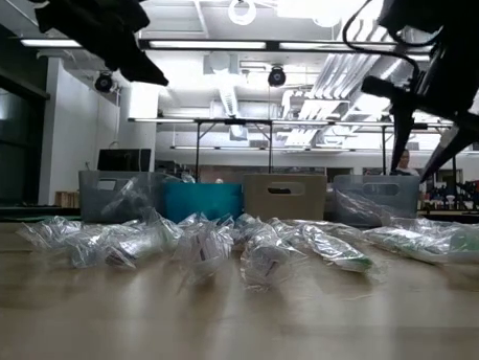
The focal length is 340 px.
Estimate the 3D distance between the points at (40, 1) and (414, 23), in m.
0.567
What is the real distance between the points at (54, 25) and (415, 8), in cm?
53.9
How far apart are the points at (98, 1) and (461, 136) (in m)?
0.593
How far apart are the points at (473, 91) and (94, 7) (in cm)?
59.2
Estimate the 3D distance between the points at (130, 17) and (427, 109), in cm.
47.0
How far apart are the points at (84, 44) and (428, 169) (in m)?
0.551
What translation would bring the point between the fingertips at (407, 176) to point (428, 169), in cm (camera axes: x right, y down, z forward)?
1.7, -0.9, -1.7
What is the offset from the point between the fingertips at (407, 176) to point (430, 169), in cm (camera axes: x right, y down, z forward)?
1.7, -0.9, -2.1
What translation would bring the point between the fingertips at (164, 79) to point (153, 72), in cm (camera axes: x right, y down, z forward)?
-1.1, -0.2, -3.0
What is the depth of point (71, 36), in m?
0.560
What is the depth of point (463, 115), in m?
0.374
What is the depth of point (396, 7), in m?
0.353
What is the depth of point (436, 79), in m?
0.373
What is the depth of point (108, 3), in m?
0.600
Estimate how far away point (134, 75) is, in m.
0.607
